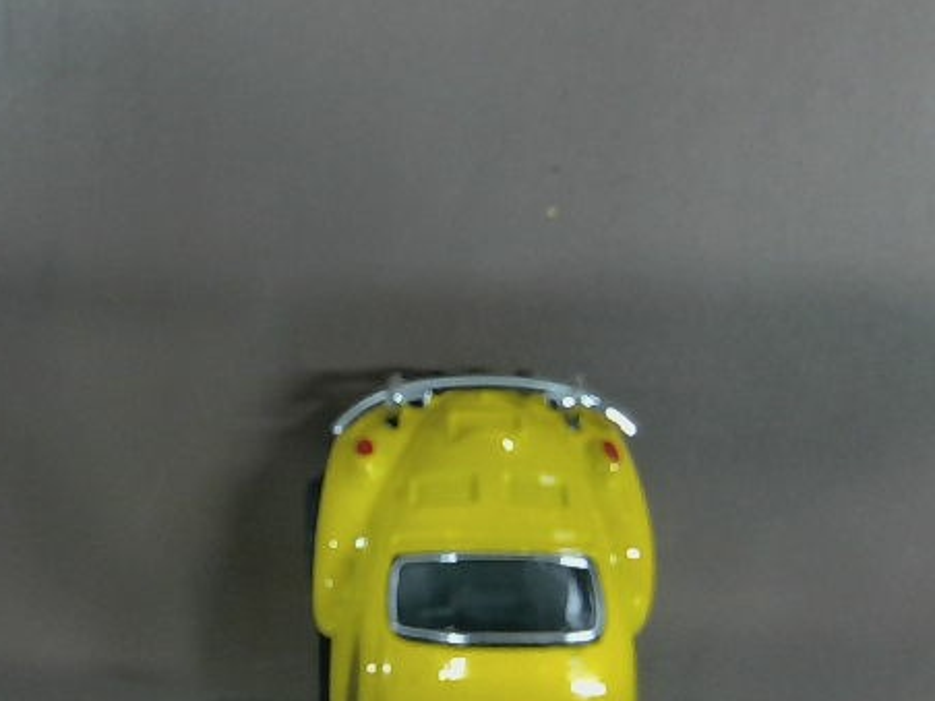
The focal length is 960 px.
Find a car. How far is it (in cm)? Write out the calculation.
Location: (485, 559)
Edge pixels: (323, 648), (634, 648)
Size in the image = 634 - 323 = 311 px
Real size ≈ 4.1 cm
Depth = focal length × real size / size in the image = 960 × 4.1 / 311 = 12.7 cm
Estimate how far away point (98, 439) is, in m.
0.151
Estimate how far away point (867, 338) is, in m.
0.143
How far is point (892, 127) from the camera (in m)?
0.135
